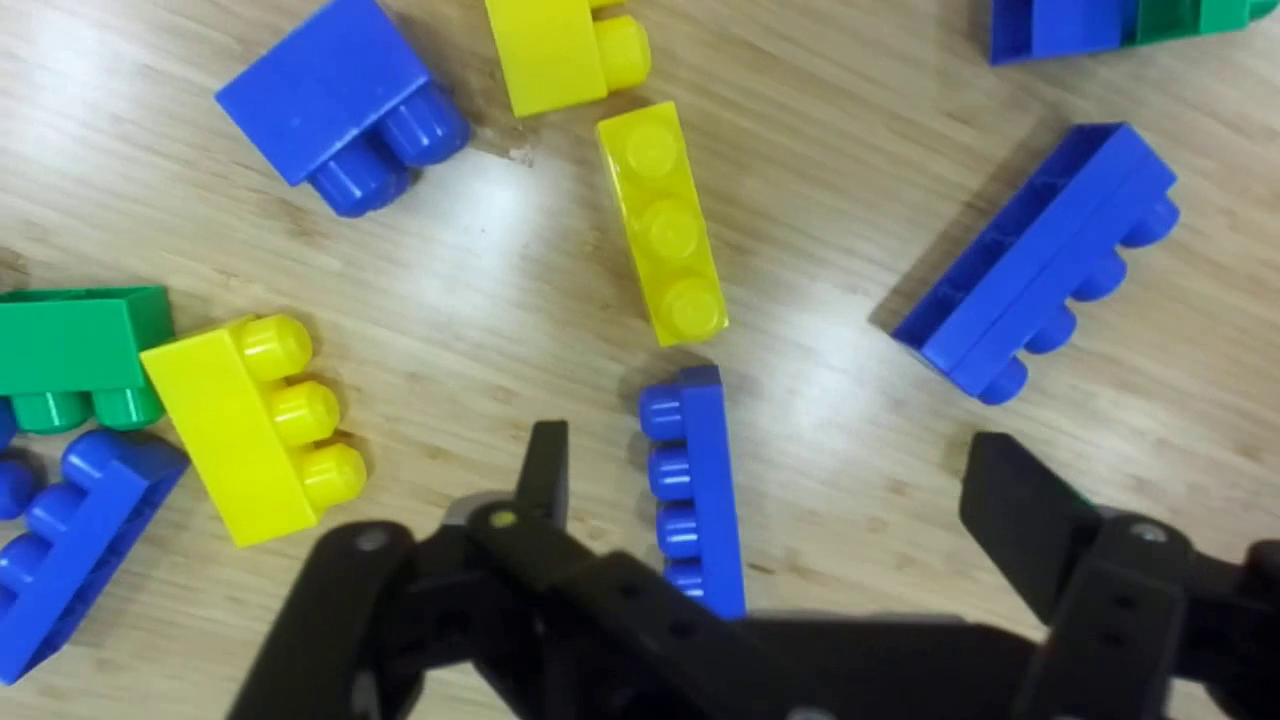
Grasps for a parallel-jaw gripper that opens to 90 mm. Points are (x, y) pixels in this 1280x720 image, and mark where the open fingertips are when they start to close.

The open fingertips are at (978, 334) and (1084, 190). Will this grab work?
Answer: No

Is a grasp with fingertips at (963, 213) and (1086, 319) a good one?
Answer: Yes

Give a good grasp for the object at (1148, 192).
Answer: [[958, 233], [1087, 306]]

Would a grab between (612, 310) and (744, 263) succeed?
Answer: Yes

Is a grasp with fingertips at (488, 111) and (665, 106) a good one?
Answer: No

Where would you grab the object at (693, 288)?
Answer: [[600, 243], [722, 206]]

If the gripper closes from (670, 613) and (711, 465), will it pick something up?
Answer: No

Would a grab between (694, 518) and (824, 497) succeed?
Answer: No

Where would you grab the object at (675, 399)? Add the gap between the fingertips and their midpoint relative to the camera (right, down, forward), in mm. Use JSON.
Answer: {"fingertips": [[628, 492], [745, 474]], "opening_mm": 58, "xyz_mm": [23, 59, 360]}

